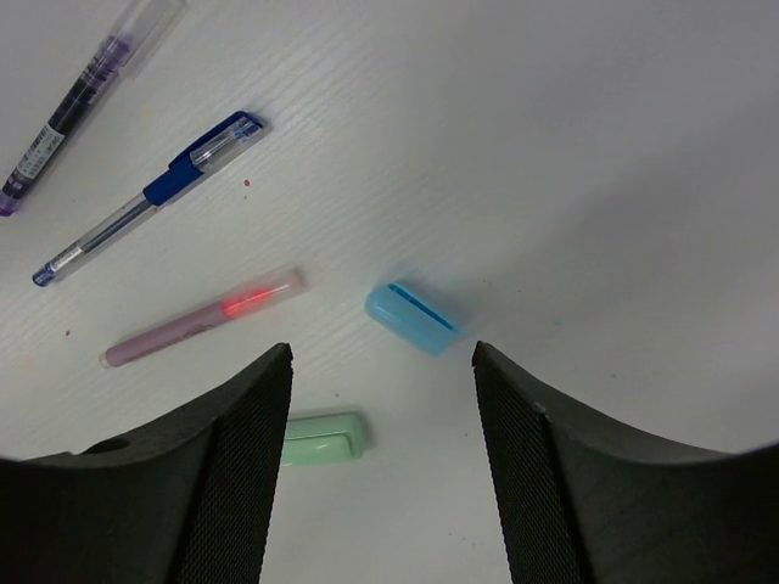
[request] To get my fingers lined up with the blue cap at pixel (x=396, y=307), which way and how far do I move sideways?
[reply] Right by 0.7 cm.
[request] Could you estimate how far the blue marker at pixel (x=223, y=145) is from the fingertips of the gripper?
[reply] 12.8 cm.
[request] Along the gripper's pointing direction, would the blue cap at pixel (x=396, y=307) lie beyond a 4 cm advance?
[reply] Yes.
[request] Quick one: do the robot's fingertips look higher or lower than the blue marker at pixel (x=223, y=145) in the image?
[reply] Lower.
